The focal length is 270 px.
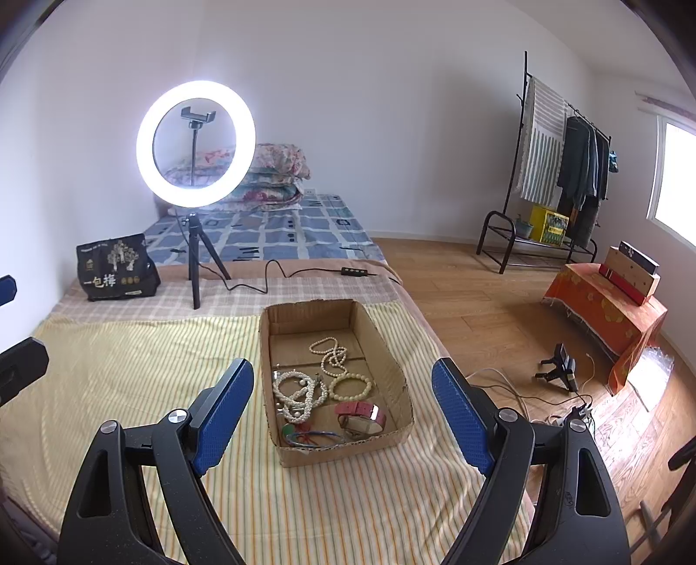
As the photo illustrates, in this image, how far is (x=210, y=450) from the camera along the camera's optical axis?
0.216 ft

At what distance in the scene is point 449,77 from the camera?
132.4 cm

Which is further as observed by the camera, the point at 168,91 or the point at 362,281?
the point at 362,281

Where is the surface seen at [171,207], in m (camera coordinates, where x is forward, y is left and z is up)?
(1.102, 0.859, 0.413)

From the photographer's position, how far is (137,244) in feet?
1.562

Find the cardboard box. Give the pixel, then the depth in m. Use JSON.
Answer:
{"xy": [400, 383], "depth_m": 0.331}

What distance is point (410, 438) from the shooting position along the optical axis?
309mm

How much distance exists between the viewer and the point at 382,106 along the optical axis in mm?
1428

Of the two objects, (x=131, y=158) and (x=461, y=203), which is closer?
(x=131, y=158)

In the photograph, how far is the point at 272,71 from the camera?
119.8 centimetres

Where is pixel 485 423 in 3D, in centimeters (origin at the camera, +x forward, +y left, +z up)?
(6.8, -4.5, -4.2)

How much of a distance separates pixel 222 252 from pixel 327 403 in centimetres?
62.9

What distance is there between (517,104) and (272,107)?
190.9 centimetres

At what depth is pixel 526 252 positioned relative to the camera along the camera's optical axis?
2005 millimetres

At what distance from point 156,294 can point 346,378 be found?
48.9 centimetres

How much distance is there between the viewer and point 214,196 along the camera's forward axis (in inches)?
18.20

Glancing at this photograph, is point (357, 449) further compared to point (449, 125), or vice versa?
point (449, 125)

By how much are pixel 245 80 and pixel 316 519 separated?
6.276ft

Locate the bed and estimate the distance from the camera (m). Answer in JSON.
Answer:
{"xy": [131, 370], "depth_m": 0.335}
